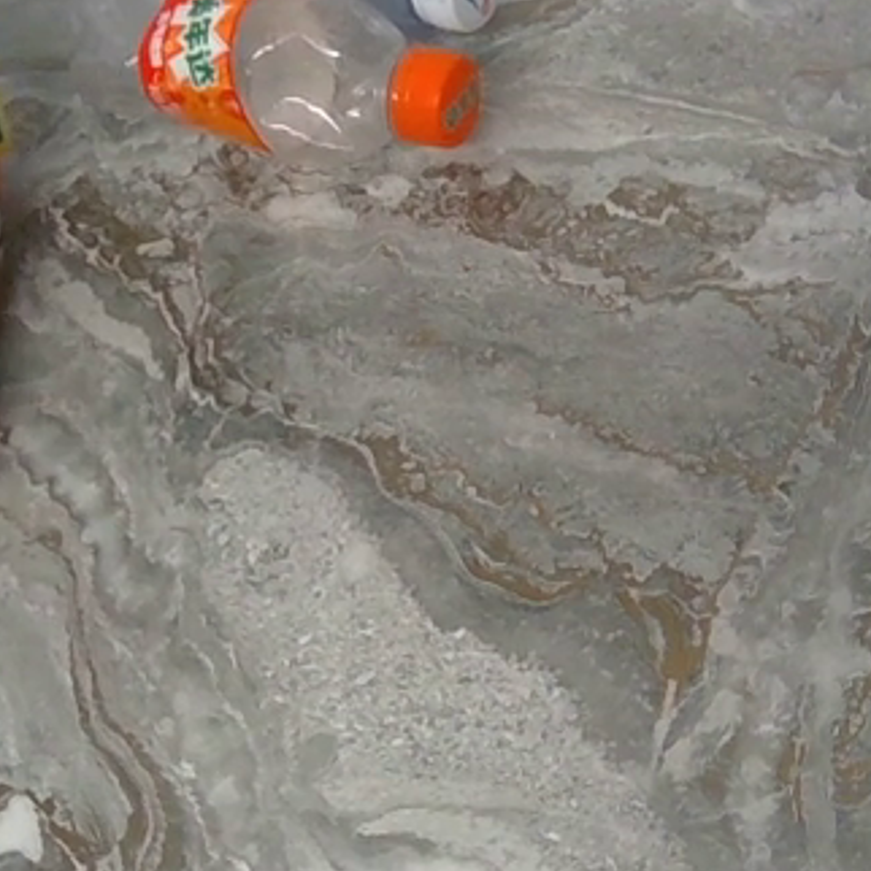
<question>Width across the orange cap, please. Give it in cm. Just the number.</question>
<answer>3.0</answer>
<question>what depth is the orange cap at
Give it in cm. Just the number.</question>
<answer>33.1</answer>
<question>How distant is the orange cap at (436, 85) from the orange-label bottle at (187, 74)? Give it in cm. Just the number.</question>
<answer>8.8</answer>
